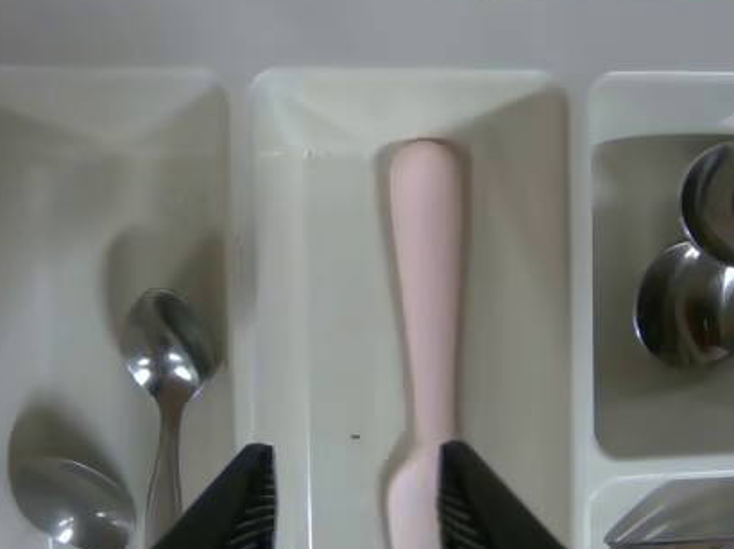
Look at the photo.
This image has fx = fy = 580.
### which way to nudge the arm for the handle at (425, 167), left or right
right

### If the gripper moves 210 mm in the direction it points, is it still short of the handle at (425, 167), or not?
no

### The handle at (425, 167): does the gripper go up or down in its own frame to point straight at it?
up

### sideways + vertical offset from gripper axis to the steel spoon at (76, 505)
80 mm to the left, 61 mm down

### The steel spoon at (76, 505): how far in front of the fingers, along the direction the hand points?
around 47 mm

